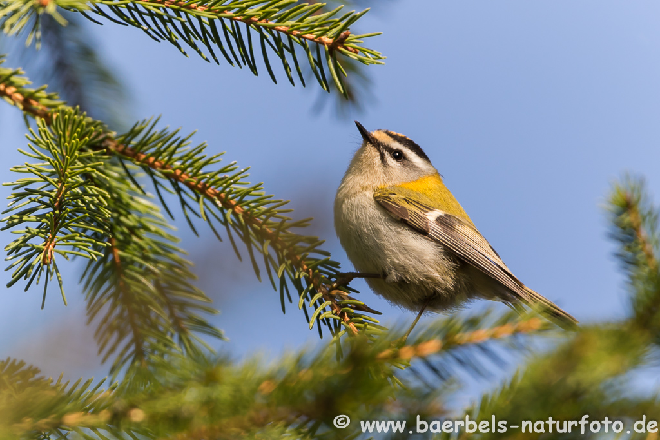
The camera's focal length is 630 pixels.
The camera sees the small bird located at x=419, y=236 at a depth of 6.5 inches.
